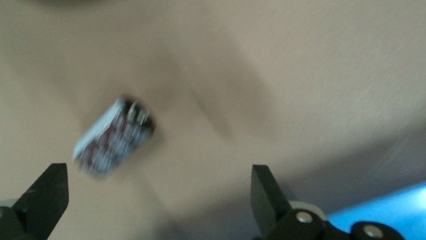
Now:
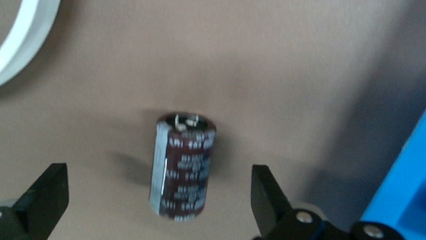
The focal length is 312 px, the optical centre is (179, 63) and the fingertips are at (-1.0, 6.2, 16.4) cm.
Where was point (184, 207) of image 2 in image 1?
[92, 170]
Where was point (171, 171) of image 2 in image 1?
[101, 140]
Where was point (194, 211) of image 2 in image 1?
[97, 177]
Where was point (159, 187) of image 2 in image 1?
[86, 144]
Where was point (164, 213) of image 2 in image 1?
[77, 162]
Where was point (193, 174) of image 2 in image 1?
[113, 154]
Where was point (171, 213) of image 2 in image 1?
[81, 165]
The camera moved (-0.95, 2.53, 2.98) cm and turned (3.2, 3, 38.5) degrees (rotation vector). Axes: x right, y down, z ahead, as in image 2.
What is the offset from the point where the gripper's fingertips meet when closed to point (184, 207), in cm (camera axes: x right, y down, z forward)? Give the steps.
In image 1: (92, 170)
Lens distortion: small
Without the rotation = (92, 170) rotated by (-3.2, -3, -38.5) degrees = (168, 227)
Disparity in y = 227 - 207 = 20 px
Pixels from centre = 227 - 63 = 164 px
Depth = (focal length · move down - pixels from centre · move ahead) / disparity = (312 · 2.53 - 164 · 2.98) / 20 = (789.36 - 488.72) / 20 = 300.64 / 20 = 15.0 cm
Right of the camera = (x - centre x) · depth / focal length = (184 - 179) · 15.0 / 312 = 0.2 cm
Down from the camera = (y - centre y) · depth / focal length = (207 - 63) · 15.0 / 312 = 6.9 cm
From the fingertips = (right, down, depth) - fingertips = (0.2, 6.9, 15.0) - (-1.0, 6.2, 16.4) = (1.2, 0.7, -1.4) cm
Between the fingers? yes
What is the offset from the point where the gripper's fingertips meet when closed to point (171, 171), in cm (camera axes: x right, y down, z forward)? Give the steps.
In image 1: (101, 140)
Lens distortion: small
Without the rotation = (101, 140) rotated by (-3.2, -3, -38.5) degrees = (156, 197)
Disparity in y = 197 - 171 = 26 px
Pixels from centre = 197 - 63 = 134 px
Depth = (focal length · move down - pixels from centre · move ahead) / disparity = (312 · 2.53 - 134 · 2.98) / 26 = (789.36 - 399.32) / 26 = 390.04 / 26 = 15.0 cm
Right of the camera = (x - centre x) · depth / focal length = (171 - 179) · 15.0 / 312 = -0.4 cm
Down from the camera = (y - centre y) · depth / focal length = (171 - 63) · 15.0 / 312 = 5.2 cm
From the fingertips = (right, down, depth) - fingertips = (-0.4, 5.2, 15.0) - (-1.0, 6.2, 16.4) = (0.6, -1.0, -1.4) cm
Between the fingers? maybe
